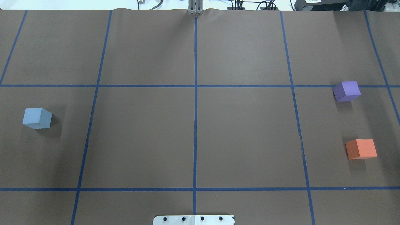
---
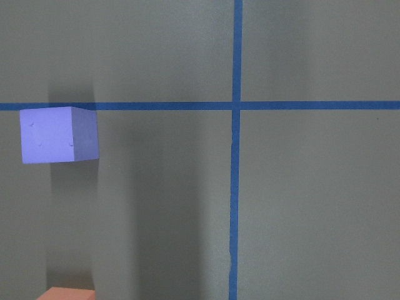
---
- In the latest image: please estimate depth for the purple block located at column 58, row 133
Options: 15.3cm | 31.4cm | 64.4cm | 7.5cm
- 31.4cm
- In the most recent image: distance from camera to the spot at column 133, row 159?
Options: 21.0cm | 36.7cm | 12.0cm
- 36.7cm
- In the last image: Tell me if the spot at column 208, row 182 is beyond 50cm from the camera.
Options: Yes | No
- No
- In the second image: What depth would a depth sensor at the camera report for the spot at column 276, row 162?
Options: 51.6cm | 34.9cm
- 34.9cm
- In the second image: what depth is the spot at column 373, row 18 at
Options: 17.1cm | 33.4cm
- 33.4cm
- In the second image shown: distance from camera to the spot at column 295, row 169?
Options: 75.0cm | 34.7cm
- 34.7cm
